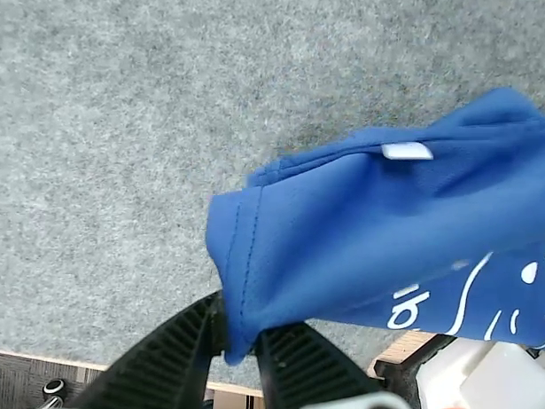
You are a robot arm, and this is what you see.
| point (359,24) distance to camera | 17.6 centimetres |
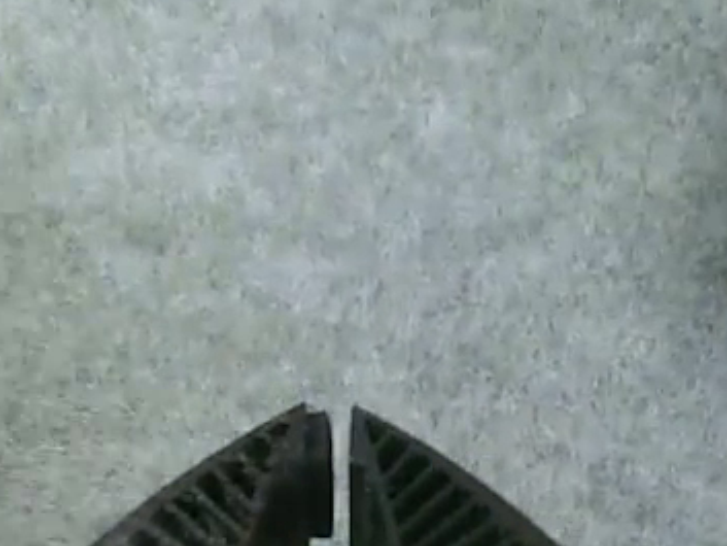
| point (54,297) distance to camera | 22.0 centimetres |
